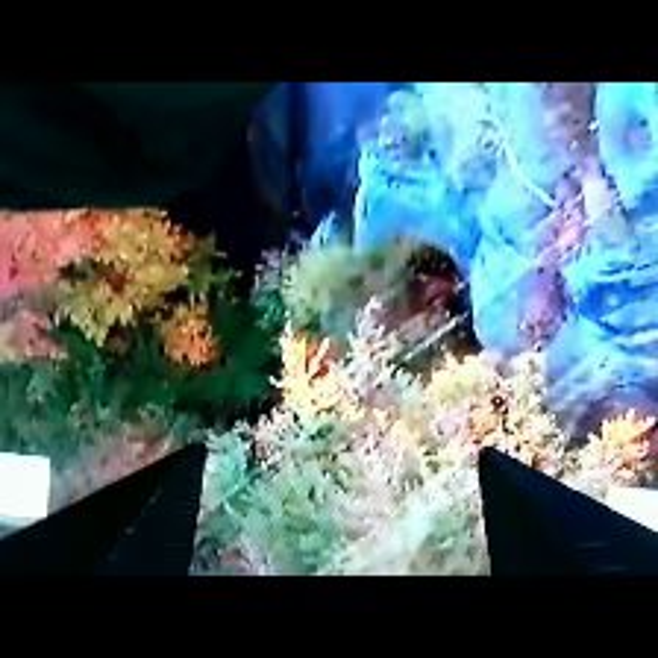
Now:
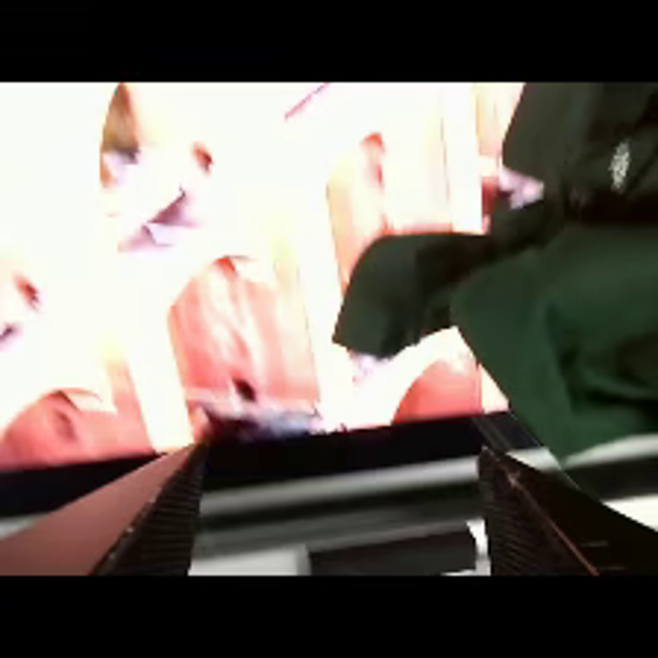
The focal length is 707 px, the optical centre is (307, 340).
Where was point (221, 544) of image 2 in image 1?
out of view
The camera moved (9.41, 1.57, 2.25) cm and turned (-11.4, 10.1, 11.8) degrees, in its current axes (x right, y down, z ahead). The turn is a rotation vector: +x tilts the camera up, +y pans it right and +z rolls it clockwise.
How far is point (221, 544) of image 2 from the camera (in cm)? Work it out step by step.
In image 1: out of view, so can't triangulate
Estimated depth: about 38.6 cm
